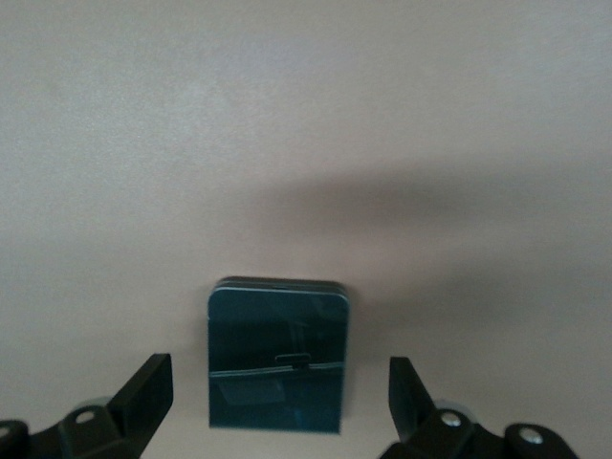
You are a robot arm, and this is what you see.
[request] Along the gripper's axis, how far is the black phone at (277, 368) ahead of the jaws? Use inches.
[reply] 0.9 in
